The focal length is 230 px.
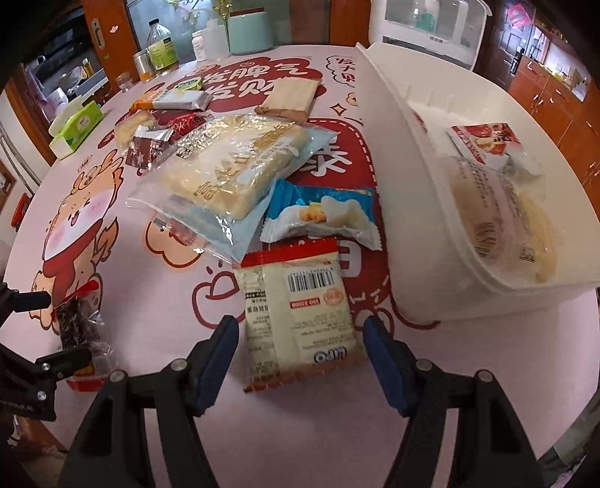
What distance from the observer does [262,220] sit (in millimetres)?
145

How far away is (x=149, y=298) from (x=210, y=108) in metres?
0.256

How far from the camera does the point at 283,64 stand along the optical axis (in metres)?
0.320

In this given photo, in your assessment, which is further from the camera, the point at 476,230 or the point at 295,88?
the point at 295,88

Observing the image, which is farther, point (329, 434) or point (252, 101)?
point (252, 101)

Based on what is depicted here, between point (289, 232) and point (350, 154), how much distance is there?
0.110 m

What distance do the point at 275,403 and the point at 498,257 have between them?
167 millimetres

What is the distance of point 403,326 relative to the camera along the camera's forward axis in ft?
0.416

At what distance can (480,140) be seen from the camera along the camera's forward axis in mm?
173

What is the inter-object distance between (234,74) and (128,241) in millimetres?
353

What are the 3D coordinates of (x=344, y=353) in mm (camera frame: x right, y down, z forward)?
(22, 48, 107)

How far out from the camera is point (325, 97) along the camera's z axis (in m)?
0.243

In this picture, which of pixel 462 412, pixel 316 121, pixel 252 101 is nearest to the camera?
pixel 462 412

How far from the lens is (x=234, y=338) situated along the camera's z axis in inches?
4.22

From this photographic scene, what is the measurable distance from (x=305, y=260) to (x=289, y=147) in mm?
83

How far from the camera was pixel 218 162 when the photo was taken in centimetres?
14.8

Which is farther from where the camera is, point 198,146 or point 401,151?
point 198,146

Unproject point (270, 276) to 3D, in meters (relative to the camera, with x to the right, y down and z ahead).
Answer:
(-0.017, 0.010, 0.127)

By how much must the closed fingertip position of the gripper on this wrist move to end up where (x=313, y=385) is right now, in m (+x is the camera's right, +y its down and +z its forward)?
(0.006, 0.034, -0.015)

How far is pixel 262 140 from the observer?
15.8cm

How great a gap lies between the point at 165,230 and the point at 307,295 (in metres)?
0.126

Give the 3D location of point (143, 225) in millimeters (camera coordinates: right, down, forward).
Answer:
(-136, -28, 164)

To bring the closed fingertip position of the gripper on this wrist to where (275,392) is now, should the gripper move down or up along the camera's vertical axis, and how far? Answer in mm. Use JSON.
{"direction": "down", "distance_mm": 39}

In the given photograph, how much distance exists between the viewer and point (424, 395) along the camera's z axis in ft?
0.186

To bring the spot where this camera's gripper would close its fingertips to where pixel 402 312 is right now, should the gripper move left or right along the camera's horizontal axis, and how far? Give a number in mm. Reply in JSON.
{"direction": "right", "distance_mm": 60}

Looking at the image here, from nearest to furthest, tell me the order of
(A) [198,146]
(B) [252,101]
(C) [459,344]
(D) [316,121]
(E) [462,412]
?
(E) [462,412] → (C) [459,344] → (A) [198,146] → (D) [316,121] → (B) [252,101]

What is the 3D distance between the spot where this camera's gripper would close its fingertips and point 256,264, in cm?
4.2
